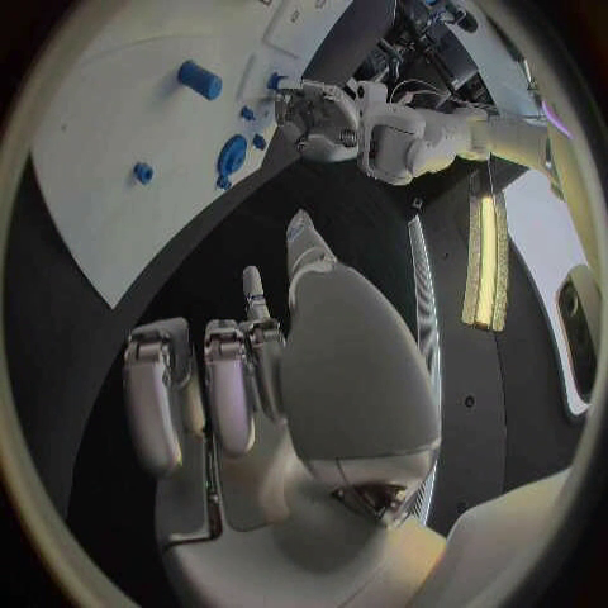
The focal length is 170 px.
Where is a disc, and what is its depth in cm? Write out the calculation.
Pixel: (231, 158)
Endpoints: (224, 174), (242, 136)
Apparent size = sqrt((242 - 224)^2 + (174 - 136)^2) = 42 px
Physical size: about 5.8 cm
Depth = focal length * physical size / apparent size = 170 * 5.8 / 42 = 23.5 cm
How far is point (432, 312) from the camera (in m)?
1.415
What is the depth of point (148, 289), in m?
0.236
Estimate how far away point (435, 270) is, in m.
1.568
